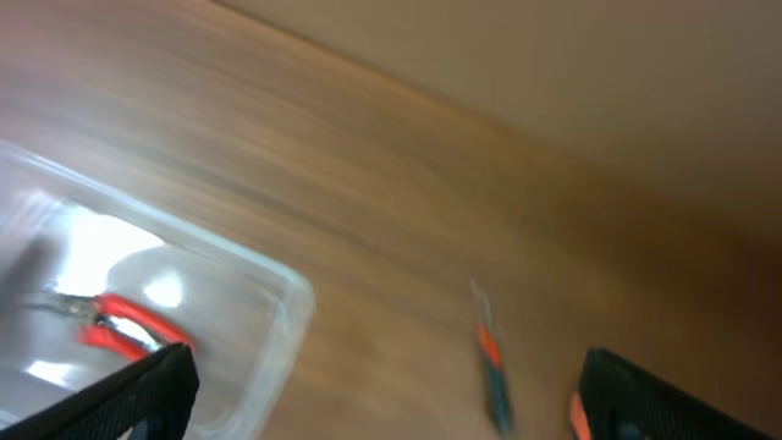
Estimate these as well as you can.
Would the screwdriver @ (497, 395) remain out ahead of the end effector after it moves 0.5 metres forward? Reply YES or NO.
NO.

quick check: the container @ (91, 243) left or right of the tool tip
Use a full sentence.
To grasp the container @ (91, 243), the jaws have to slide left.

How much does the wrist need to advance for the fingertips to be even with the container @ (91, 243)? Use a full sentence.
For the fingertips to be even with the container @ (91, 243), the arm must advance 0.284 metres.

The gripper should point straight at the screwdriver @ (497, 395). How far must it move in each in-plane direction? Use a full sentence.
To line the gripper up with the screwdriver @ (497, 395), it should move 0.119 metres to the right and 0.282 metres down.

